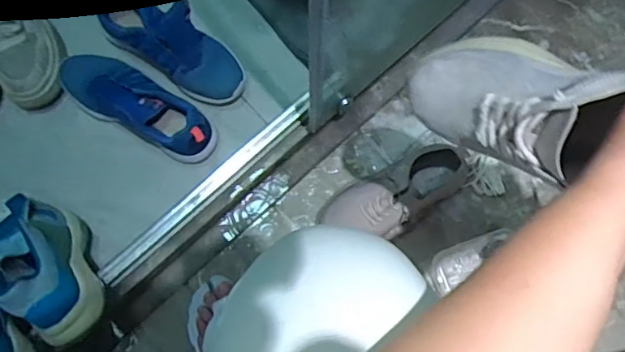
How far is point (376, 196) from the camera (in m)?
0.78
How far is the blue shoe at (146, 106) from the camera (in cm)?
83.9
